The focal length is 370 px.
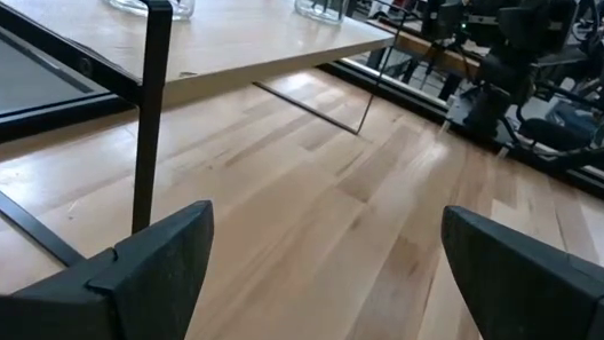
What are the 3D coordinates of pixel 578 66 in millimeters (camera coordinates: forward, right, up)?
(720, 544, 203)

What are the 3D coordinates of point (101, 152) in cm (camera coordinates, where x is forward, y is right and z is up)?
(34.3, -18.8, 1.6)

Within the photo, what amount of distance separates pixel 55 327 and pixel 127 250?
0.089ft

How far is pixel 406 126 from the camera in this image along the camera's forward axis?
2.139 ft

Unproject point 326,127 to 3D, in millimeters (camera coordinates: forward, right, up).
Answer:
(543, 36, 62)

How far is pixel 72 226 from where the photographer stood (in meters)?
0.265

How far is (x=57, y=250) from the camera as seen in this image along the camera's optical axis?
243mm

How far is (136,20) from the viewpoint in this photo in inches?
8.36

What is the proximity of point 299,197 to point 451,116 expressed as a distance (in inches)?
17.31

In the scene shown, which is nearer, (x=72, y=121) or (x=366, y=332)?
(x=366, y=332)

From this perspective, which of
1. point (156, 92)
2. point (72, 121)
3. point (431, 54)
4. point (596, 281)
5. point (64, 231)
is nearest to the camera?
point (596, 281)

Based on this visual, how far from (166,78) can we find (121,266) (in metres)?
0.111

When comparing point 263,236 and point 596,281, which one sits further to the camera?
point 263,236

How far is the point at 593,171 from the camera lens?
2.254 feet

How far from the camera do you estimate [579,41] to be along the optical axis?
689 mm

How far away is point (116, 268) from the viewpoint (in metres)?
0.066

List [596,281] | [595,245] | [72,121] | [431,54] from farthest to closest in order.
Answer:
[431,54] > [595,245] > [72,121] > [596,281]

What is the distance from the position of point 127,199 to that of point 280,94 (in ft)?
1.140

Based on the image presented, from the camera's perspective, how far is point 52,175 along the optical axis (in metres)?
0.300

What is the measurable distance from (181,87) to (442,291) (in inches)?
10.82

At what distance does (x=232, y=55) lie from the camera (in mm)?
212

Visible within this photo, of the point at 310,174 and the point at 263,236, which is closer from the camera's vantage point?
the point at 263,236

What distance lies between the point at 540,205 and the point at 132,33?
1.857ft
